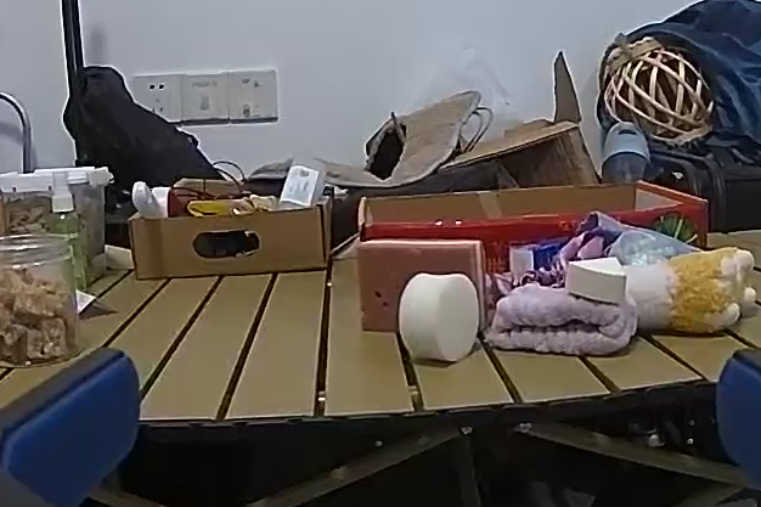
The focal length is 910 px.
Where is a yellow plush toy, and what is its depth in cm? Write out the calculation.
Position in the image: (699, 296)
Edge pixels: (687, 254), (699, 333)
Apparent size = √((699 − 687)² + (333 − 254)²) = 80 px
Actual size ≈ 5.9 cm
Depth = focal length × actual size / apparent size = 910 × 5.9 / 80 = 67.1 cm
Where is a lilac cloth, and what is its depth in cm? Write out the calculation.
Position in the image: (537, 317)
Edge pixels: (494, 315), (635, 325)
Apparent size = √((635 − 494)² + (325 − 315)²) = 141 px
Actual size ≈ 10.0 cm
Depth = focal length × actual size / apparent size = 910 × 10.0 / 141 = 64.5 cm
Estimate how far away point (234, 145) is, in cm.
158.2
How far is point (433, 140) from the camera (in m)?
1.265
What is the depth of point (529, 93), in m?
1.629
